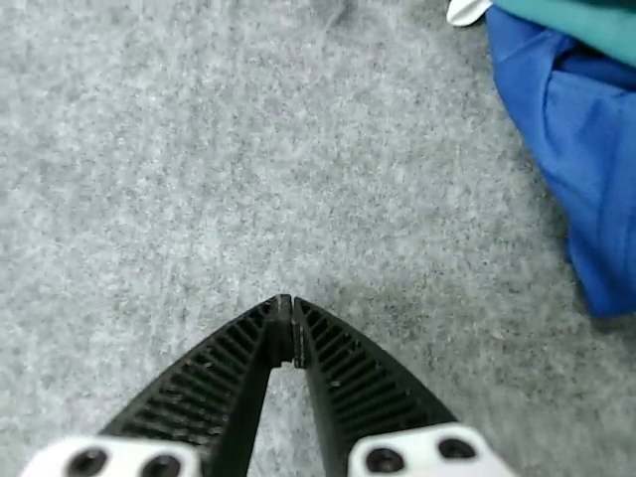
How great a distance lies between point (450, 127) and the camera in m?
0.14

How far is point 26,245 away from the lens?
6.23 inches

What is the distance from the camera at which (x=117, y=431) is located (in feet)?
0.26

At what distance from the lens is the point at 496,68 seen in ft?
0.41

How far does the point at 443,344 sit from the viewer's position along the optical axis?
0.13 m

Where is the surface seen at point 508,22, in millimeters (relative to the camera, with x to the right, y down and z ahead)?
(55, -58, 124)

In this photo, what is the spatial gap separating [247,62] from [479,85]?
7.6 cm

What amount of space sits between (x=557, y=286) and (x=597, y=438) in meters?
0.04

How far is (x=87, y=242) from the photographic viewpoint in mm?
155

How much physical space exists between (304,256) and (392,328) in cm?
3.4

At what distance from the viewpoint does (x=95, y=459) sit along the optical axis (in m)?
0.07

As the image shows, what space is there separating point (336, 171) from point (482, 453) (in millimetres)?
92

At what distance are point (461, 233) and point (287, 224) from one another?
0.175 feet

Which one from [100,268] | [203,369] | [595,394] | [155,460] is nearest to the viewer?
[155,460]

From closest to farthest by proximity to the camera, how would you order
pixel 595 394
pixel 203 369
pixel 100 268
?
pixel 203 369 → pixel 595 394 → pixel 100 268

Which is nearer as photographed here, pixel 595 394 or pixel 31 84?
pixel 595 394

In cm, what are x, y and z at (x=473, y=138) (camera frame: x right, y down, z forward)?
(5.1, -2.9, 13.9)

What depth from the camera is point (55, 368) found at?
151mm

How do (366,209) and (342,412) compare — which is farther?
(366,209)

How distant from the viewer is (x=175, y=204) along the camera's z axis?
152 millimetres

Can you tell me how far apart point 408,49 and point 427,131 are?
2.8 cm

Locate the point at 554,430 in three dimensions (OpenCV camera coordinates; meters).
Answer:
(0.068, 0.054, 0.124)

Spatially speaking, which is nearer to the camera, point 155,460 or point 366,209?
point 155,460
